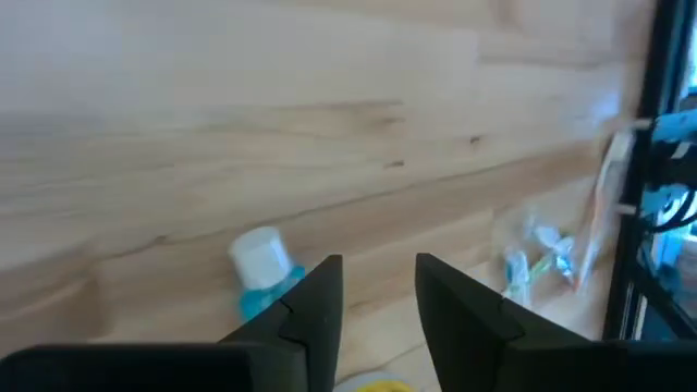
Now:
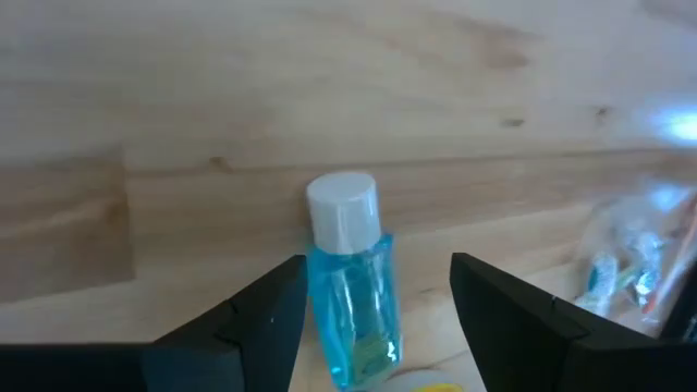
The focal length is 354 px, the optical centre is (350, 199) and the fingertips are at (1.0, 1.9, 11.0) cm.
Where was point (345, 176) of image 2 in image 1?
[258, 231]
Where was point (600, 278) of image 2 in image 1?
[515, 271]
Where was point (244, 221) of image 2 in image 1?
[188, 277]
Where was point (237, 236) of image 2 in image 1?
[185, 289]
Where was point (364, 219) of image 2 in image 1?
[273, 260]
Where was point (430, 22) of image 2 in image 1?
[307, 112]
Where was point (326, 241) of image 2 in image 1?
[248, 281]
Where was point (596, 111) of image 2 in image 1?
[469, 141]
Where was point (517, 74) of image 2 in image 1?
[389, 131]
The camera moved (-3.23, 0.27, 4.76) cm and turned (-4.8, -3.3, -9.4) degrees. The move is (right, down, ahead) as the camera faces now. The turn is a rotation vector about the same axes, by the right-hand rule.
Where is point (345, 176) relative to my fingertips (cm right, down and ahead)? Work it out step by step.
In image 1: (258, 231)
Lens distortion: small
Corrected for the turn = (258, 231) rotated by (4.8, 3.3, 9.4) degrees = (278, 188)
Disparity in x = 278 - 345 = -67 px
Pixels from centre = 278 - 350 = -72 px
Depth = (focal length * move right - pixels from centre * move ahead) / disparity = (354 * (-3.23) - (-72) * 4.76) / (-67) = (-1143.42 - (-342.72)) / (-67) = -800.7 / (-67) = 12.0 cm
Right of the camera = (x - centre x) * depth / focal length = (345 - 350) * 12.0 / 354 = -0.2 cm
Down from the camera = (y - centre y) * depth / focal length = (176 - 199) * 12.0 / 354 = -0.8 cm
Offset = (right, down, depth) - fingertips = (-0.2, -0.8, 12.0) - (1.0, 1.9, 11.0) = (-1.2, -2.7, 1.0) cm
Is that point where the fingertips would close? no
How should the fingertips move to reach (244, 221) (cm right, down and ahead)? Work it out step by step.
In image 1: (188, 277)
Lens distortion: small
Corrected for the turn = (188, 277) rotated by (4.8, 3.3, 9.4) degrees = (206, 220)
Disparity in x = 206 - 244 = -38 px
Pixels from centre = 206 - 350 = -144 px
Depth = (focal length * move right - pixels from centre * move ahead) / disparity = (354 * (-3.23) - (-144) * 4.76) / (-38) = (-1143.42 - (-685.44)) / (-38) = -457.98 / (-38) = 12.1 cm
Right of the camera = (x - centre x) * depth / focal length = (244 - 350) * 12.1 / 354 = -3.6 cm
Down from the camera = (y - centre y) * depth / focal length = (221 - 199) * 12.1 / 354 = 0.8 cm
Offset = (right, down, depth) - fingertips = (-3.6, 0.8, 12.1) - (1.0, 1.9, 11.0) = (-4.6, -1.1, 1.1) cm
Is that point where the fingertips would close? maybe
